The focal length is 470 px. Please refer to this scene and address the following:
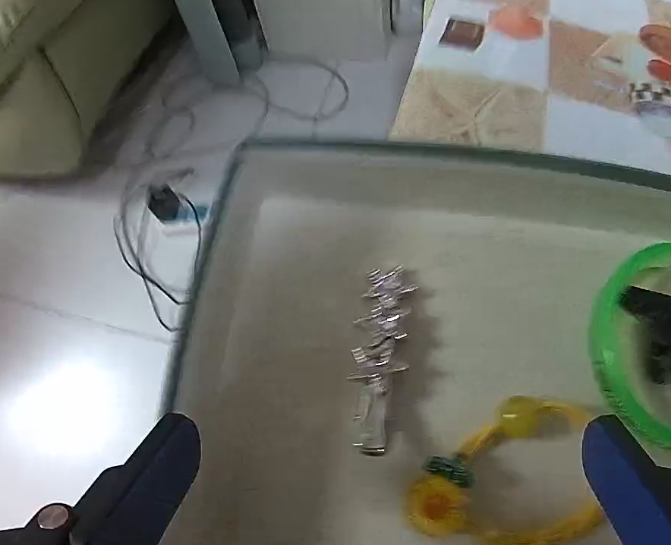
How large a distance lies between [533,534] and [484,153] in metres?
0.123

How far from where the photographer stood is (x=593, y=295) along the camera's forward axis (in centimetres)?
14.8

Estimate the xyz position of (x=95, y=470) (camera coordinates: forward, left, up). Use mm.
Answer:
(716, 446, -350)

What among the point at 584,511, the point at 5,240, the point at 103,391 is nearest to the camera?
the point at 584,511

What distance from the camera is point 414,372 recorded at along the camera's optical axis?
5.82 inches

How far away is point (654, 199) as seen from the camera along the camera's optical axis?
0.448ft

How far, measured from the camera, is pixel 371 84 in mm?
947

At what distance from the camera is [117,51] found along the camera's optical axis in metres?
0.761

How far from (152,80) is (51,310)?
0.607 m

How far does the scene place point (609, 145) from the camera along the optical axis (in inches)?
6.95

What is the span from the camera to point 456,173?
0.152m

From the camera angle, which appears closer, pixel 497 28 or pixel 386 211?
pixel 386 211

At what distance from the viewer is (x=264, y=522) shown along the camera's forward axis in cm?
13.5

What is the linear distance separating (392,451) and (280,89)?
3.155 feet

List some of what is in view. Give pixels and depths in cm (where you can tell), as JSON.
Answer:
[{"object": "yellow sunflower bracelet", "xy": [491, 486]}, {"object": "silver star hair clip", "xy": [382, 360], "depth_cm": 15.0}, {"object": "tray", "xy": [460, 158], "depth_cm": 14.6}]

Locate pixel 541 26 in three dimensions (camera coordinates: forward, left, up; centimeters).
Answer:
(21.0, -10.7, 13.4)

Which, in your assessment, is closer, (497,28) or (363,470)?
(363,470)

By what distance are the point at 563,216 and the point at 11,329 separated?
1.078 metres
